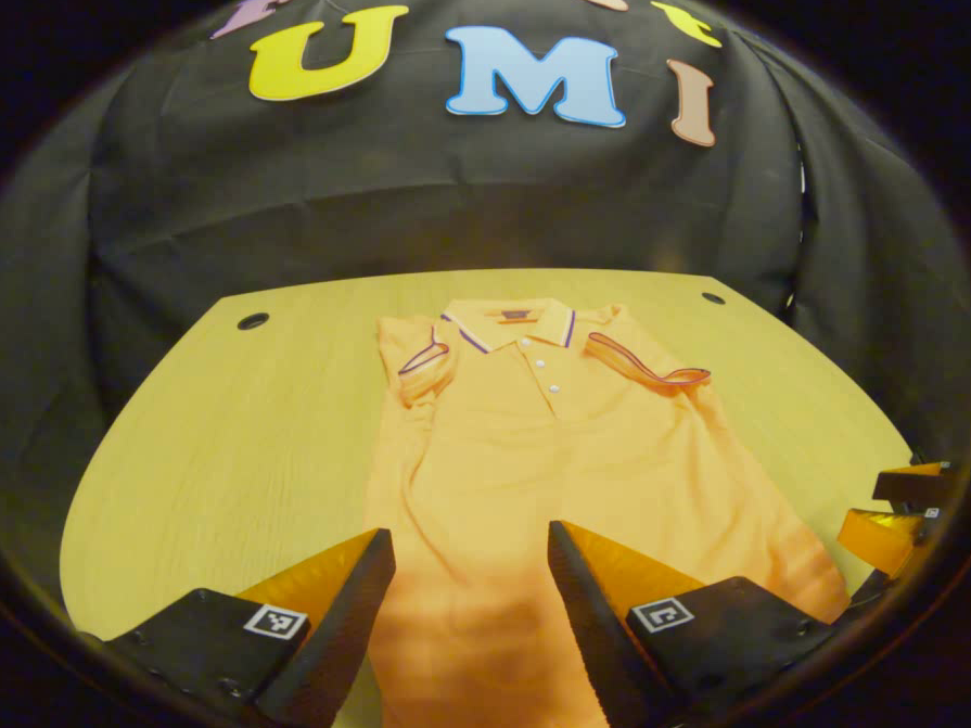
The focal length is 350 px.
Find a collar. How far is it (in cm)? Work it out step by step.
Pixel: (478, 317)
Endpoints: (458, 326), (574, 324)
Apparent size = sqrt((574 - 458)^2 + (326 - 324)^2) = 116 px
Real size ≈ 15.4 cm
Distance from the camera = focal length * real size / apparent size = 350 * 15.4 / 116 = 46.5 cm
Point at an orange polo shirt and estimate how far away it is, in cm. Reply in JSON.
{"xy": [550, 423], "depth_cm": 30.4}
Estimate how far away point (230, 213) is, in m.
0.530
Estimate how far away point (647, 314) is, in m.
0.503
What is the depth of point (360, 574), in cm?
9.8
